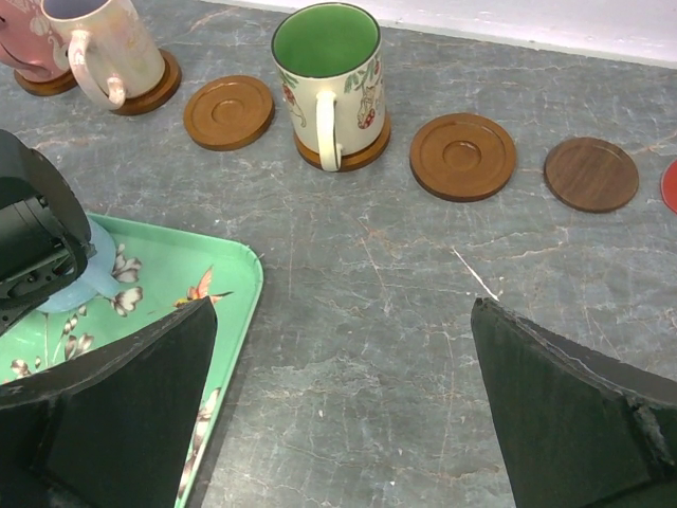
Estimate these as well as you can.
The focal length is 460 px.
Query: What distance separates the point at 60,29 from the camera in cm? Leave out the unit.
Result: 48.1
Query: Of the point at 423,257 and the point at 604,364, which is a longer way from the camera?
Result: point at 423,257
Query: What is the depth value of the point at 5,239 in cm? Leave out the unit.
Result: 22.2
Query: Give the range difference of the point at 167,66 relative to the point at 546,276. I need it in cm. Leave out the unit.
Result: 17.3
Query: What's the distance to the point at 459,301 from the camera position in cm? Leave out the unit.
Result: 41.8
